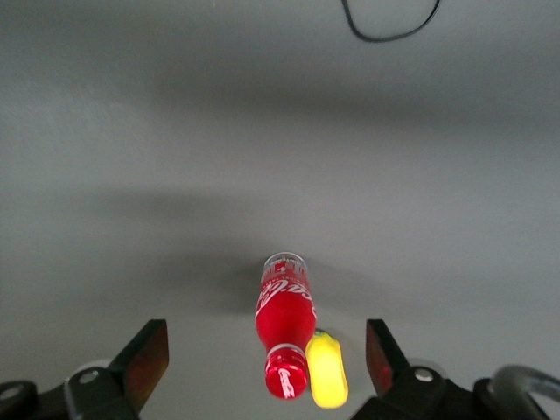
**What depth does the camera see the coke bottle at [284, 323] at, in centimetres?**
Estimated at 23.4 centimetres.

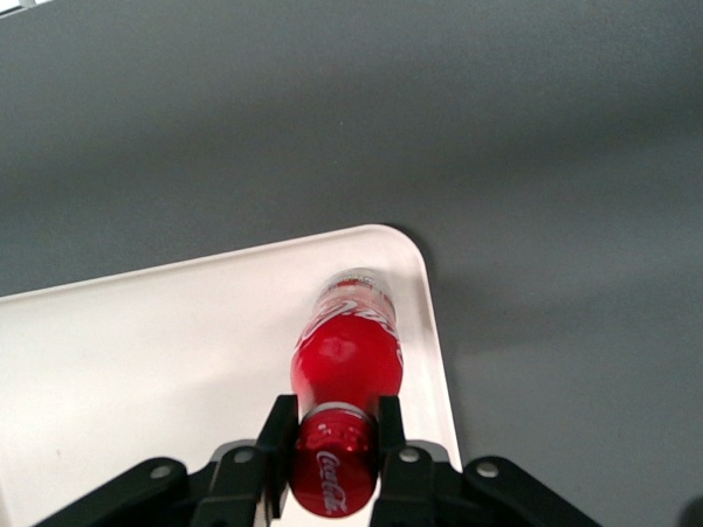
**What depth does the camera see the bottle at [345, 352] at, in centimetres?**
Estimated at 16.1 centimetres.

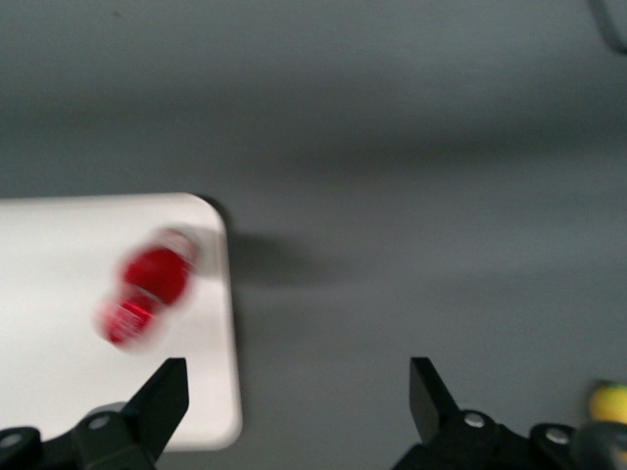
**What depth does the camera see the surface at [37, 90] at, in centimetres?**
Estimated at 34.9 centimetres.

